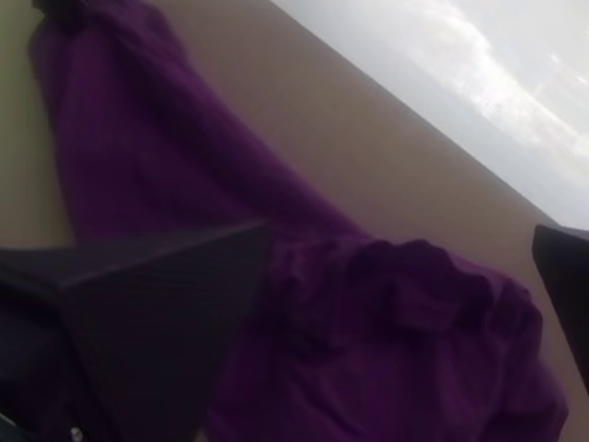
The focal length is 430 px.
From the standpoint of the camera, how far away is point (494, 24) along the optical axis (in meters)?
0.48

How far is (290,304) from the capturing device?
269 mm

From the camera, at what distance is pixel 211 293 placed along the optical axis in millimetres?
87

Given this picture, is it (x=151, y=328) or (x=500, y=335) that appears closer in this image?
(x=151, y=328)

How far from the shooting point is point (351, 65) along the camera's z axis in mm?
397

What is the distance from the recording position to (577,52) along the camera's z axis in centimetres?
41.1

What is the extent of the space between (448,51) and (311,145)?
35.7cm

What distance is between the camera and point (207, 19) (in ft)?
1.39

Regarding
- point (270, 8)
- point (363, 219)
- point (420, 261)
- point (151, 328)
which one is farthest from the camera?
point (270, 8)

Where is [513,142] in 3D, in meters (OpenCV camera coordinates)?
(0.333, -0.114, 0.580)

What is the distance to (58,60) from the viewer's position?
348 millimetres

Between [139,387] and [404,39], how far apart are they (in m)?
0.67

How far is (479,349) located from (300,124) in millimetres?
233

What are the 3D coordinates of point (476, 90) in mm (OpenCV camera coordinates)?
(273, -194, 577)

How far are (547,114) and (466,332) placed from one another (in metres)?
0.42

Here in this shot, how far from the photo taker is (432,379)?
238 mm

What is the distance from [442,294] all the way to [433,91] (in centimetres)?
49.1

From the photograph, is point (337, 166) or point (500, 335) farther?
point (337, 166)

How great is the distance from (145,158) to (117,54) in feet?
0.37

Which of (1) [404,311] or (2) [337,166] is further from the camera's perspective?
(2) [337,166]

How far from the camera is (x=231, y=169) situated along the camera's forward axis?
31.9cm

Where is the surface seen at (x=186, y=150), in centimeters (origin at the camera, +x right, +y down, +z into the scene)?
(-8.5, -5.0, 32.1)

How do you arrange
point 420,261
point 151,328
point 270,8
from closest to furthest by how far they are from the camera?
point 151,328 < point 420,261 < point 270,8
